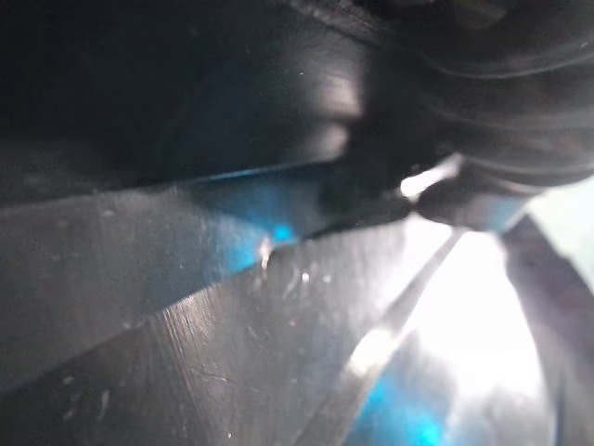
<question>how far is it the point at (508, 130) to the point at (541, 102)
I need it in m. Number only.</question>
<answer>0.009</answer>
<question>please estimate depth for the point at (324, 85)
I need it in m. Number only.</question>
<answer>0.069</answer>
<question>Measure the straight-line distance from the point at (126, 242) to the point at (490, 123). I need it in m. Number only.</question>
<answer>0.089</answer>
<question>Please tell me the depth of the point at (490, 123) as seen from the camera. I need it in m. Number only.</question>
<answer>0.066</answer>
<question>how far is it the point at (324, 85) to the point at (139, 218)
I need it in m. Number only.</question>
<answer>0.055</answer>
